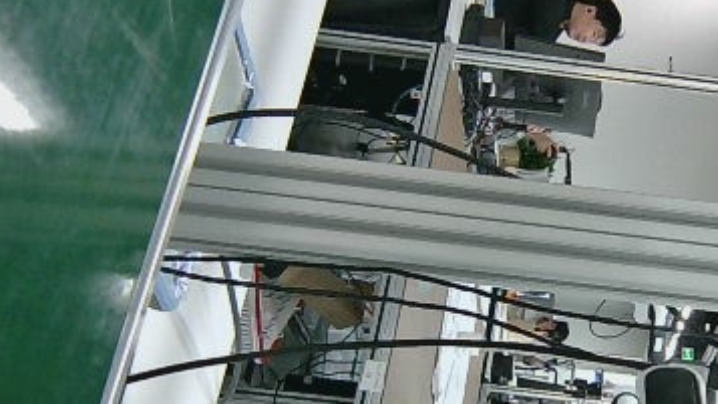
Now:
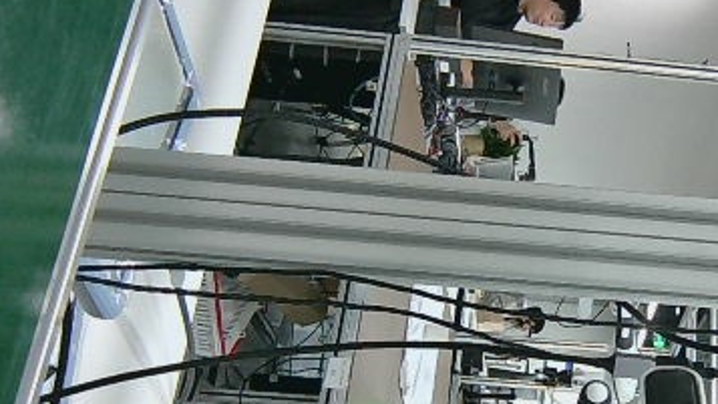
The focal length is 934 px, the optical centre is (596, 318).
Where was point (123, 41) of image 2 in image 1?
[213, 39]
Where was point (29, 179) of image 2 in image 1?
[127, 166]
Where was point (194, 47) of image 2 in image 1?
[254, 49]
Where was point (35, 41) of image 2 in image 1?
[139, 33]
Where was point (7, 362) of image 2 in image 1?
[99, 342]
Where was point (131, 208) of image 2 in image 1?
[204, 201]
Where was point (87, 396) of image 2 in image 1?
[139, 388]
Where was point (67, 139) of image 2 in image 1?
[161, 130]
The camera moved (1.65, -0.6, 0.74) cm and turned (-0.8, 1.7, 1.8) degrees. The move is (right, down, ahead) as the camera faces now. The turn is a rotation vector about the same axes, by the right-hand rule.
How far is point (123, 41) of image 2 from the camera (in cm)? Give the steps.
Same point in image 1: (213, 39)
Lens distortion: small
Corrected for the turn = (213, 39) rotated by (0.8, -1.7, -1.8) degrees = (170, 34)
Disparity in x = 170 − 123 = 47 px
Pixels from centre = 170 − 596 = -426 px
Depth = (focal length × move right − pixels from centre × move ahead) / disparity = (934 × 1.65 − (-426) × 0.74) / 47 = (1541.1 − (-315.24)) / 47 = 1856.34 / 47 = 39.5 cm
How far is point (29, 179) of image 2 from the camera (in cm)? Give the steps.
Same point in image 1: (127, 166)
Lens distortion: small
Corrected for the turn = (127, 166) rotated by (0.8, -1.7, -1.8) degrees = (86, 166)
Disparity in x = 86 − 29 = 57 px
Pixels from centre = 86 − 596 = -510 px
Depth = (focal length × move right − pixels from centre × move ahead) / disparity = (934 × 1.65 − (-510) × 0.74) / 57 = (1541.1 − (-377.4)) / 57 = 1918.5 / 57 = 33.7 cm
